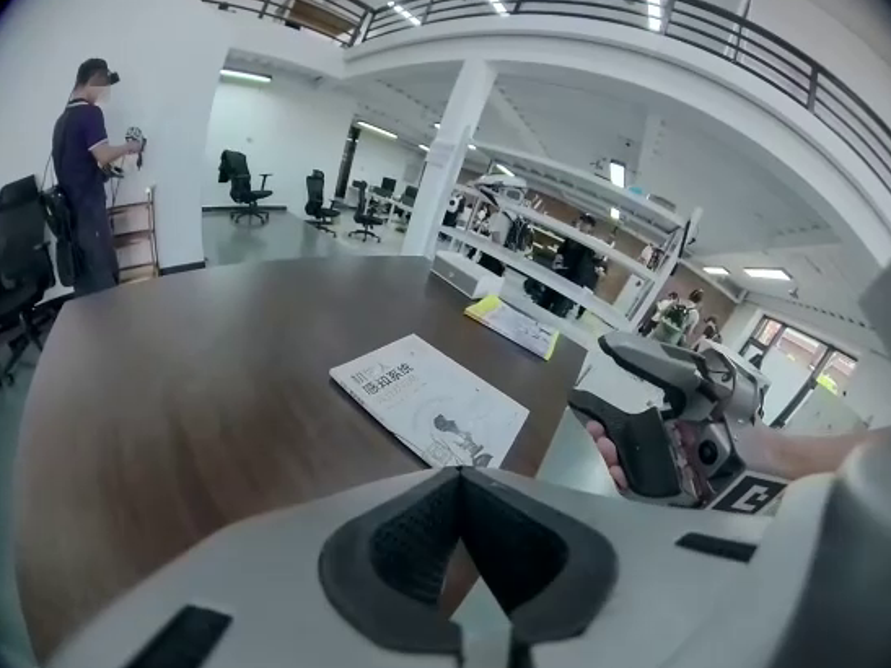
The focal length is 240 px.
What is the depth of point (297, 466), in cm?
22.3
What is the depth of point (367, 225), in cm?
451.2
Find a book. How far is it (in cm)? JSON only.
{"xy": [422, 395], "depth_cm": 37.0}
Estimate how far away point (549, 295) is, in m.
3.178
